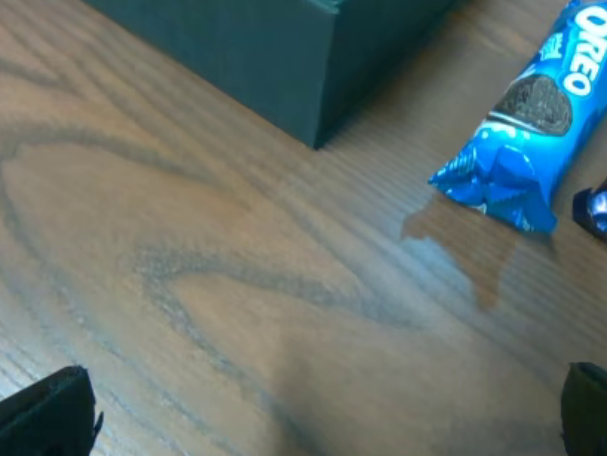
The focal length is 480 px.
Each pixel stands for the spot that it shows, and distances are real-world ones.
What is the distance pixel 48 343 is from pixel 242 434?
0.080m

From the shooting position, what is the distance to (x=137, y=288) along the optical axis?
19.4cm

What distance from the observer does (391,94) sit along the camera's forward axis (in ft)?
0.845

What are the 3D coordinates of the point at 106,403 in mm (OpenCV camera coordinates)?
(-70, 62, 173)

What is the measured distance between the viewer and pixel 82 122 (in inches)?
9.10

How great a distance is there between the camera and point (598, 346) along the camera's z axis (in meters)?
0.198

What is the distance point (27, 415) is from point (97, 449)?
0.099 m

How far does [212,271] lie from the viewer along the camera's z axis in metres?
0.201

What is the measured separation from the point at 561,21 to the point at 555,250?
0.404 ft

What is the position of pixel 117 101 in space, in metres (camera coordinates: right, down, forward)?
(-0.091, -0.062, 0.239)

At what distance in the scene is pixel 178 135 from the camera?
0.232 m

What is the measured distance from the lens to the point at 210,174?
0.223 meters

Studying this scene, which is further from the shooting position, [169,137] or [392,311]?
[169,137]

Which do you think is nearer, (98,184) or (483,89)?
(98,184)

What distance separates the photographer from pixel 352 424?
0.577ft

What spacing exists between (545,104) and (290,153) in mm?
117

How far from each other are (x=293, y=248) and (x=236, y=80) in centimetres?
8.9

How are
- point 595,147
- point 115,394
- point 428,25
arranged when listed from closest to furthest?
1. point 115,394
2. point 595,147
3. point 428,25

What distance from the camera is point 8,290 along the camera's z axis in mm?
190

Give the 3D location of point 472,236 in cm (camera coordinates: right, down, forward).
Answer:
(7.8, 0.4, 21.9)

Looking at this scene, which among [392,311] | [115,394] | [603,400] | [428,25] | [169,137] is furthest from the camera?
[428,25]

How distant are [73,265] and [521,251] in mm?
194

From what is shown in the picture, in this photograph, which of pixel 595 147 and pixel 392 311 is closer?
pixel 392 311
